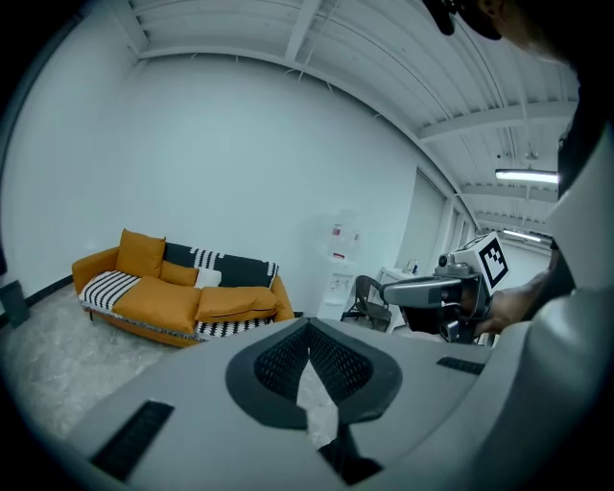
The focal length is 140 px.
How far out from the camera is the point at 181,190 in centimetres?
100.5

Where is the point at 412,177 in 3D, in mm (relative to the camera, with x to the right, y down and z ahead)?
(1608, -1040, 1778)

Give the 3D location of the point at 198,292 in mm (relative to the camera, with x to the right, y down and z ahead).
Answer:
(-719, 306, 815)

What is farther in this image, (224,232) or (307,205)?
(307,205)

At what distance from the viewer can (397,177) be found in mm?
1684

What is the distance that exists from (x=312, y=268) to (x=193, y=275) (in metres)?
1.139

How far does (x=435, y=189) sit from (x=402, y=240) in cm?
154.3

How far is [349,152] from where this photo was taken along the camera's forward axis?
1.405m

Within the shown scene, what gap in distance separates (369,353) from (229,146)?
1.553 metres

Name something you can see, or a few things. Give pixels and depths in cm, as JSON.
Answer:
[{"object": "sofa", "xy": [181, 297], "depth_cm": 70.3}]

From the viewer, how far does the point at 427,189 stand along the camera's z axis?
2.173 metres

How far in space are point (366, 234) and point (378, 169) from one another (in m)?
0.837

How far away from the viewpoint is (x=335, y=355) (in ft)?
0.232

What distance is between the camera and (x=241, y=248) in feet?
4.214

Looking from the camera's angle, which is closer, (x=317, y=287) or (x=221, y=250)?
(x=221, y=250)

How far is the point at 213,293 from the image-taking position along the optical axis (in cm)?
80.9

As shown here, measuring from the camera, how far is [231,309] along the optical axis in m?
0.721

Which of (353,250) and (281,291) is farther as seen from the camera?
(353,250)
